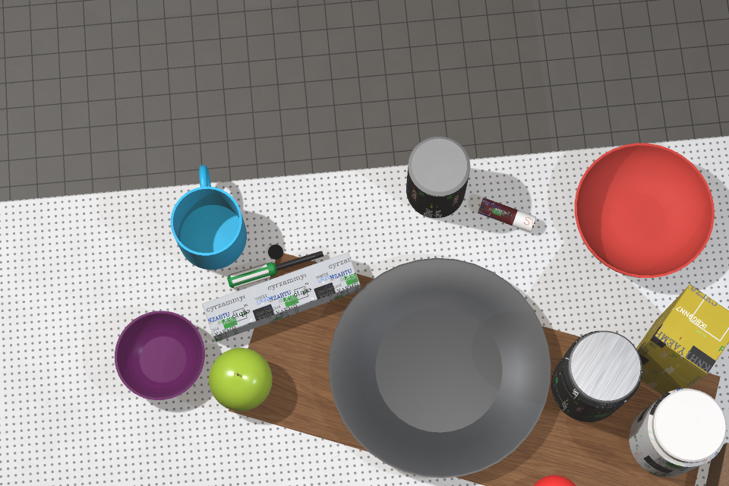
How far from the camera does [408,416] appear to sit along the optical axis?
71.59 inches

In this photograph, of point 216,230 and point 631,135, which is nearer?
point 216,230

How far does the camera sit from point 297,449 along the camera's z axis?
1.814 meters

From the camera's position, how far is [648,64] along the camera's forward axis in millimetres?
2805

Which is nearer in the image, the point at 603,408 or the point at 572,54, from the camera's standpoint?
the point at 603,408

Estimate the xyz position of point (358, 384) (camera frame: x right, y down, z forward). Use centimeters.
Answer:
(-0.7, 17.1, 182.1)

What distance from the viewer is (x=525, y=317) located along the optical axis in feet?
6.006

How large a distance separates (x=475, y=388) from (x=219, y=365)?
12.26 inches

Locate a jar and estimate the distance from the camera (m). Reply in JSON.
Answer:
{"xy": [678, 433], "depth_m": 1.666}

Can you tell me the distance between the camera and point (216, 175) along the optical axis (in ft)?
9.042

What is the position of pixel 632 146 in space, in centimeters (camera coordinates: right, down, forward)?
(33.1, -11.9, 185.7)

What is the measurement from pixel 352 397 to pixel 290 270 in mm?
179

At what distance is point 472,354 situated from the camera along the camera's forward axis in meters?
1.837

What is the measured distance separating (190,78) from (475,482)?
4.096 feet

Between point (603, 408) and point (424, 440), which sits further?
point (424, 440)

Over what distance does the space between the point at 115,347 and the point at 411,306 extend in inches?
14.44

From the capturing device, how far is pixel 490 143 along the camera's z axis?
2768 mm

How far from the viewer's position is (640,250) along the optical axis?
1868 millimetres
